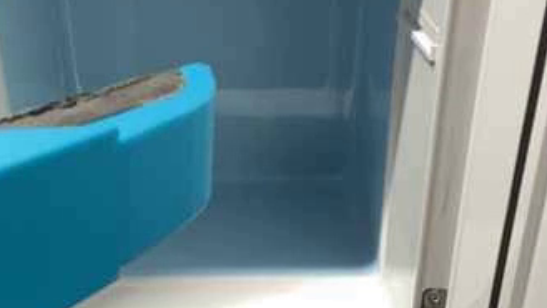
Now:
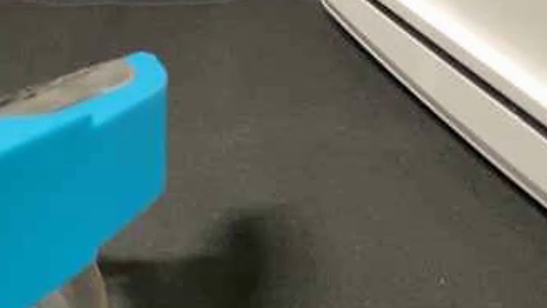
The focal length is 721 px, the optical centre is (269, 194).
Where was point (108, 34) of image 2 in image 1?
out of view
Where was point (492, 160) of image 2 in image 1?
out of view
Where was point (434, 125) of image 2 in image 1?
out of view
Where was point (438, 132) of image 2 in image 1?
out of view
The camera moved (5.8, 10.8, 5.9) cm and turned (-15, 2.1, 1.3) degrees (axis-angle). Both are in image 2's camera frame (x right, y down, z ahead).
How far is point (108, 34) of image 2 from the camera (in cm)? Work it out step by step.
Same point in image 1: out of view, so can't triangulate
Depth ≈ 30.9 cm
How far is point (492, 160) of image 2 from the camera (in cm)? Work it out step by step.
Same point in image 1: out of view, so can't triangulate
Depth ≈ 24.0 cm
